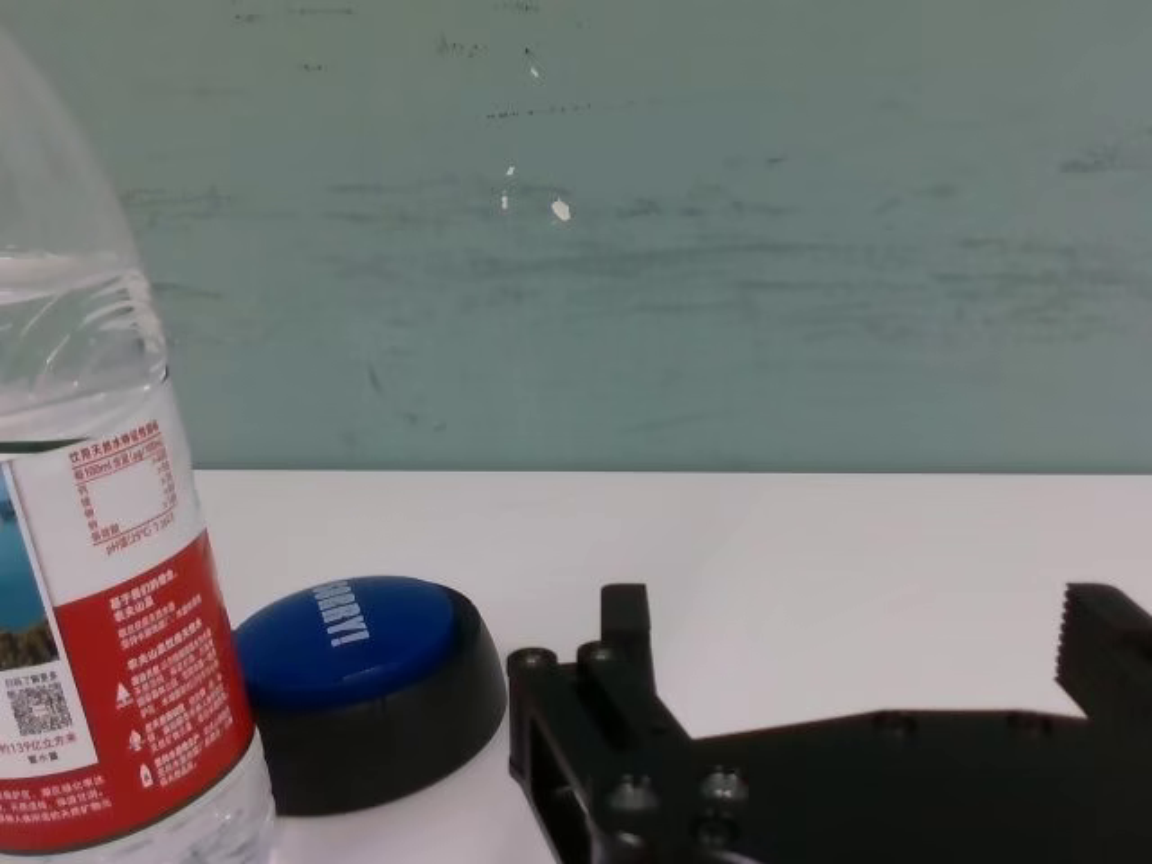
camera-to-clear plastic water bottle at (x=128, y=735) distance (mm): 224
